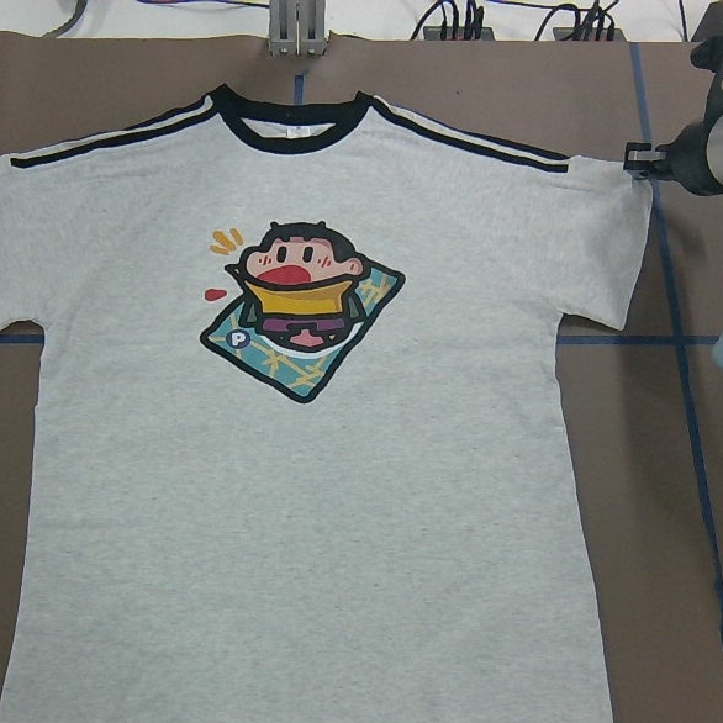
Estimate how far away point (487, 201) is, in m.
0.962
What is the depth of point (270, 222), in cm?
94.1
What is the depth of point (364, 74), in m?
1.023
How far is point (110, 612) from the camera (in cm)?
79.3
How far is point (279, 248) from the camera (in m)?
0.932
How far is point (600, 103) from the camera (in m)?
1.017
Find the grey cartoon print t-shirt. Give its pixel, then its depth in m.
(301, 466), 0.845 m
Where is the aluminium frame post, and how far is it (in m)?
(295, 27), 0.997 m
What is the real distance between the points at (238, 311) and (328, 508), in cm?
23.5
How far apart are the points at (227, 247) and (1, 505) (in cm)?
35.6
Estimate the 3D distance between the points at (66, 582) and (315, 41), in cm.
68.2
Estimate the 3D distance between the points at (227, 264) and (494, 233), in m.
0.291
